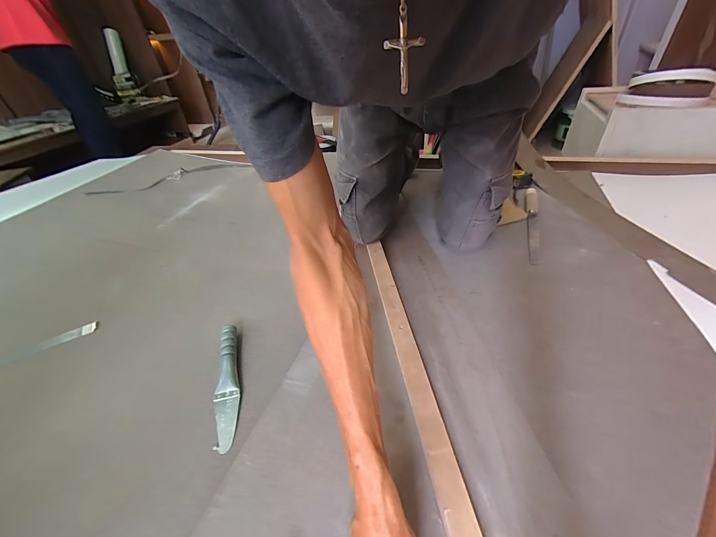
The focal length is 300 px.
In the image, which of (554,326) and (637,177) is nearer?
(554,326)

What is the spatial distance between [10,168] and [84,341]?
4.879 feet

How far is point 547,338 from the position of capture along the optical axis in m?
0.495

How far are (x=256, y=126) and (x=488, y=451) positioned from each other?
0.444 m

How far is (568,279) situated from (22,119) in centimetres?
276.1

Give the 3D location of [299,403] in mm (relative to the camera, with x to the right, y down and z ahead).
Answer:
(-88, 201, 451)

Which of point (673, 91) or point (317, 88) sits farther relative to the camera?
point (673, 91)

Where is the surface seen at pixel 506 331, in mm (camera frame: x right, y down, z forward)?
(255, 107, 520)

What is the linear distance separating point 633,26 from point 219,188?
8.236 ft

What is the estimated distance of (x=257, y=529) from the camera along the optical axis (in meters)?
0.332

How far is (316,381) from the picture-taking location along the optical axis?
1.574 feet

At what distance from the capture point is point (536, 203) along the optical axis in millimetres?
824

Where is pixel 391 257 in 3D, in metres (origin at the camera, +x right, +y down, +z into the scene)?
(0.077, -0.025, 0.690)

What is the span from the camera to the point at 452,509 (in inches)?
12.72

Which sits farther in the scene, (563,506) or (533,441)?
(533,441)

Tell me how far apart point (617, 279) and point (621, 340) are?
0.588 ft

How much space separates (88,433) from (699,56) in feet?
6.950

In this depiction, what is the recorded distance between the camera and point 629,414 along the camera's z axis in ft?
1.305

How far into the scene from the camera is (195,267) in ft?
2.436

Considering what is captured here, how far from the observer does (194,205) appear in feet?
3.278

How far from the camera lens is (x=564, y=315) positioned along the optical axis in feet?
1.736

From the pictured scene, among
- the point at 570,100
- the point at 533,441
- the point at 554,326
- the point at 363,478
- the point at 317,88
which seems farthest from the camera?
the point at 570,100

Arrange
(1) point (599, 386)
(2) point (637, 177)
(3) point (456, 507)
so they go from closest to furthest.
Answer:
1. (3) point (456, 507)
2. (1) point (599, 386)
3. (2) point (637, 177)
